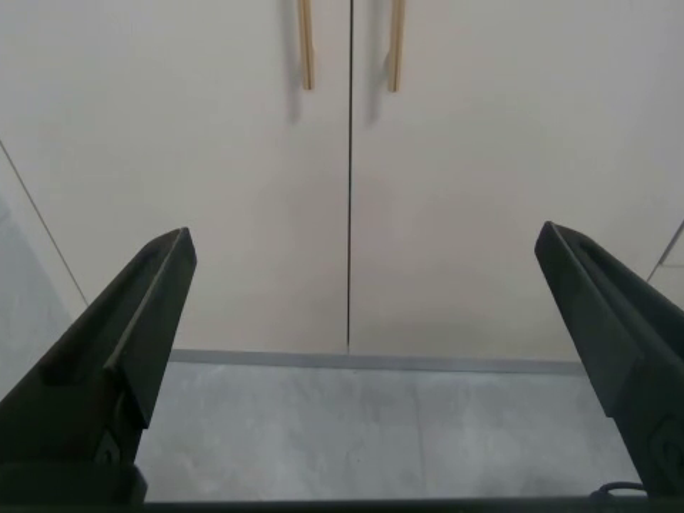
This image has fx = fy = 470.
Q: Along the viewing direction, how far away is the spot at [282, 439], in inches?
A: 28.7 inches.
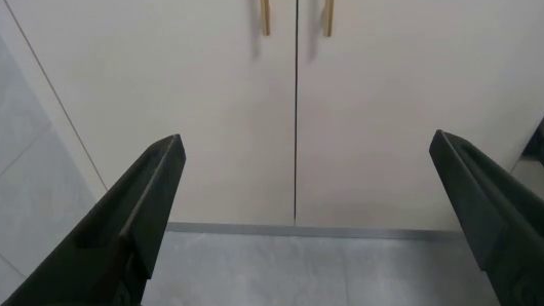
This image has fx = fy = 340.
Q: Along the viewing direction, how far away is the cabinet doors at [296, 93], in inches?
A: 20.0 inches.
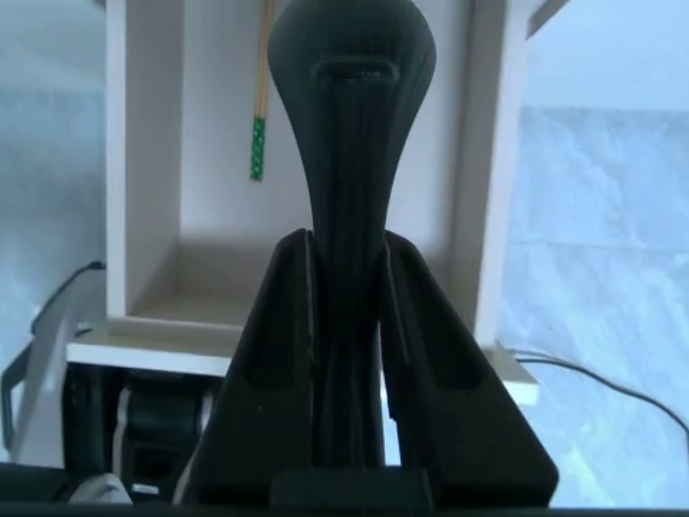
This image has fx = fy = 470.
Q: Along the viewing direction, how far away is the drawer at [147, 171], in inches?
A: 18.6 inches.
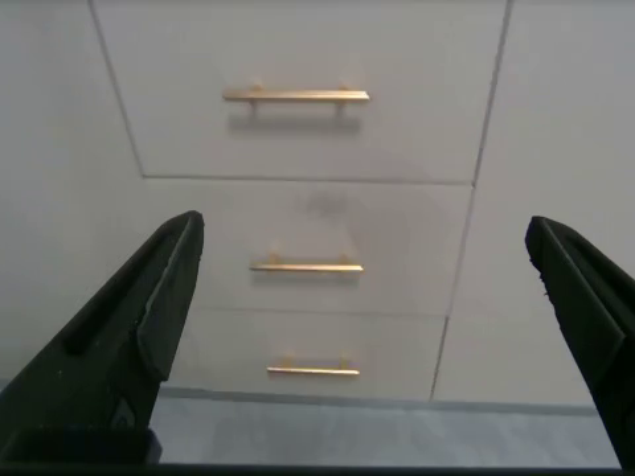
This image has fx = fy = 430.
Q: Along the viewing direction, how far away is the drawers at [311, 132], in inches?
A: 17.6 inches.
